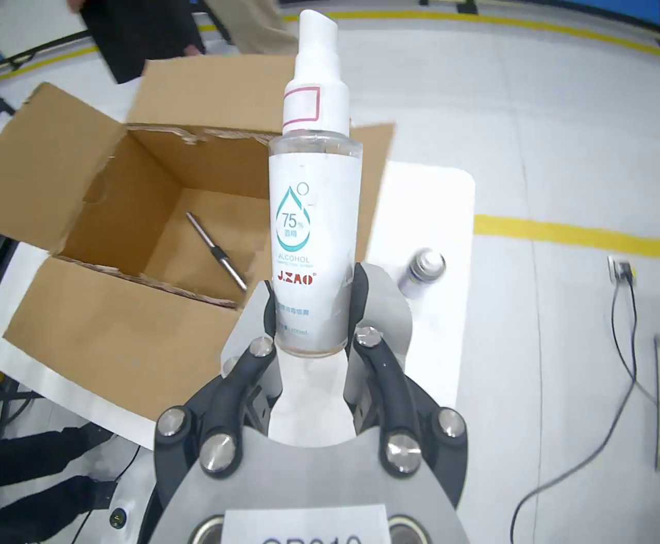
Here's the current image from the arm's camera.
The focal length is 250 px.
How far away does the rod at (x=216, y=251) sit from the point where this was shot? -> The depth is 445mm.
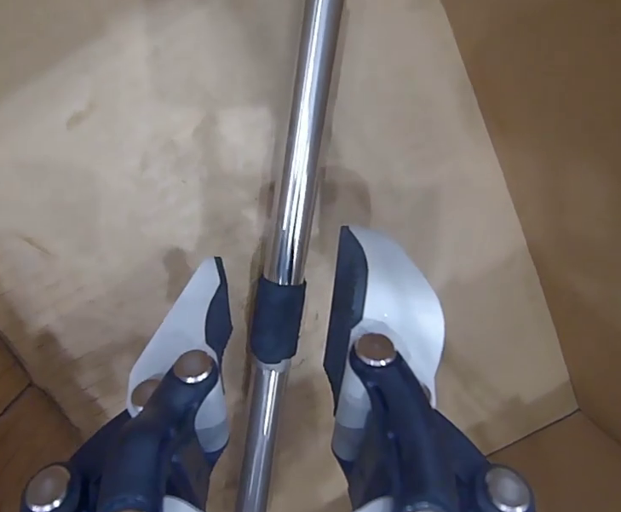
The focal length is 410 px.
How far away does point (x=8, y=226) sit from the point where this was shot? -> The depth is 167mm.
